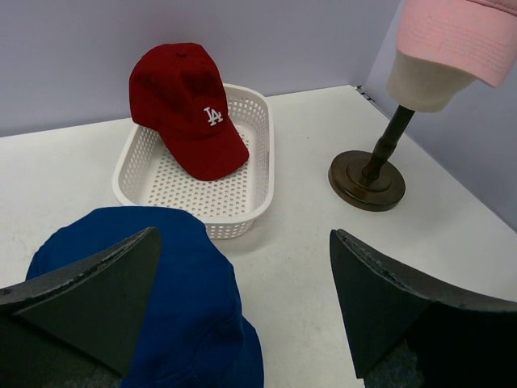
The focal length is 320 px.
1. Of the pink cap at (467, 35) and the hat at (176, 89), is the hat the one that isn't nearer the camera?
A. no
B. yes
B
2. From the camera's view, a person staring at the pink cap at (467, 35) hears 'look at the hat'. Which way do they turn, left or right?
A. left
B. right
A
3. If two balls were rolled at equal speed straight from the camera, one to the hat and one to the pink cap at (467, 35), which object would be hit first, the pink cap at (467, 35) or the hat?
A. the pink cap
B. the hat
A
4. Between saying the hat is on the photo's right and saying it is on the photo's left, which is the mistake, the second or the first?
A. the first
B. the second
A
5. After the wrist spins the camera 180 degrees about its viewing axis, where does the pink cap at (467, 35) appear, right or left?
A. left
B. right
A
